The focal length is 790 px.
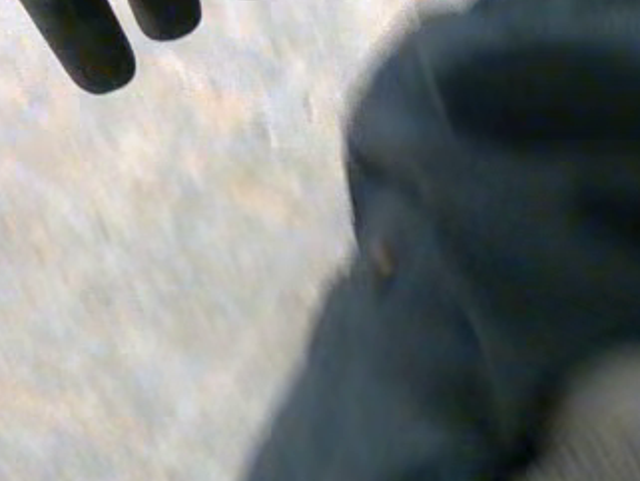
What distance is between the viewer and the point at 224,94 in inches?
18.40

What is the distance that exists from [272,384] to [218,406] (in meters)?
0.034

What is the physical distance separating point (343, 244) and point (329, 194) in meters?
0.031

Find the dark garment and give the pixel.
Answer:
(559, 220)

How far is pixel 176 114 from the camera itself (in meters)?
0.464

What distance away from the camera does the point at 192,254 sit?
46.6cm

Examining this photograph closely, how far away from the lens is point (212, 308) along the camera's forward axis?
46.8 centimetres

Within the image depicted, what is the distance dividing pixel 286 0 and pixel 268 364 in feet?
0.708

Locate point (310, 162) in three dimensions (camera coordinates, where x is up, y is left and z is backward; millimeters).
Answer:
(46, 5, -475)

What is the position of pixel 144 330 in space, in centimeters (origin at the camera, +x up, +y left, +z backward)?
(-5.2, 10.0, -46.2)

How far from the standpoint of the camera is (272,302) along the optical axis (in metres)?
0.472

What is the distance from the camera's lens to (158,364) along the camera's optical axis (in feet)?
1.521

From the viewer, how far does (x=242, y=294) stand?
47.0cm

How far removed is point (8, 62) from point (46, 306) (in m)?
0.136

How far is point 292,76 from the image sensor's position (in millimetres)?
473
